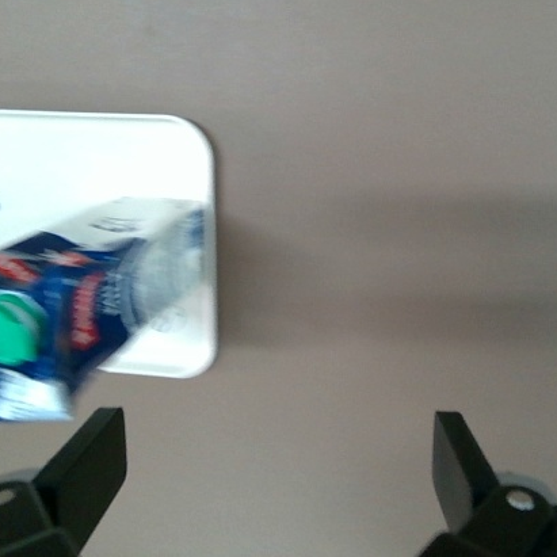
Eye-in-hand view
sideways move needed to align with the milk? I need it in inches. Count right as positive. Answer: -4.3
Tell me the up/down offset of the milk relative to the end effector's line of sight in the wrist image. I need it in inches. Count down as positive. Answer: -0.6
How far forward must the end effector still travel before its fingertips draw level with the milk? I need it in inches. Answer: 3.8
